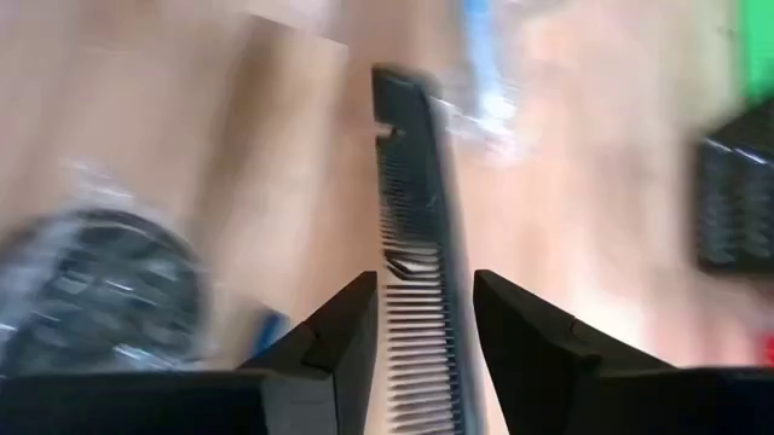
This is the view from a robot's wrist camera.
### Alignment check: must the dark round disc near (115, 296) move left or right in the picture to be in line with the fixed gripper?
right

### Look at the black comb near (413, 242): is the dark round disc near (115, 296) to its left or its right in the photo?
left

